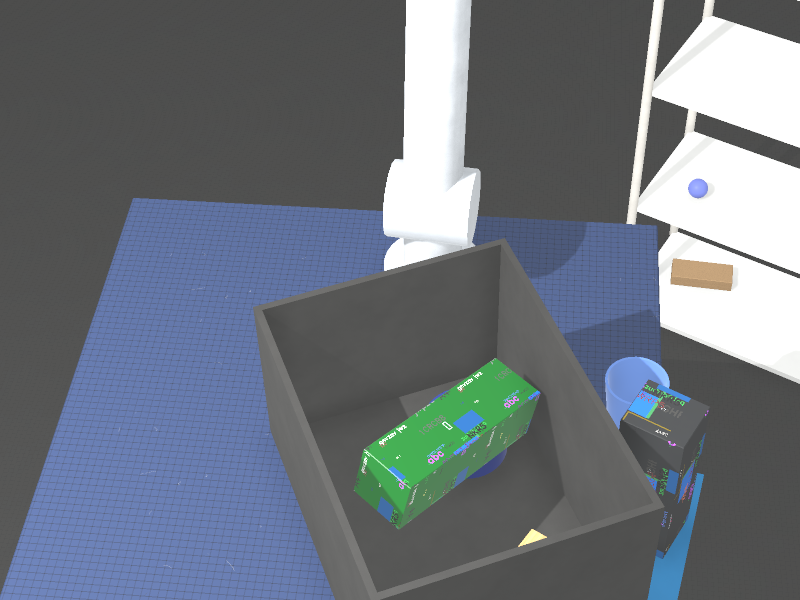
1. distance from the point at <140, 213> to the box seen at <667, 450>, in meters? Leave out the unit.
0.88
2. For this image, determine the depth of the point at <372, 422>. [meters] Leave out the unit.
1.77
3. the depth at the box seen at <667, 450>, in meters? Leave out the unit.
1.50
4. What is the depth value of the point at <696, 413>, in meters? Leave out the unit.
1.51
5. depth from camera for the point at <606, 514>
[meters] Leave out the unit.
1.56
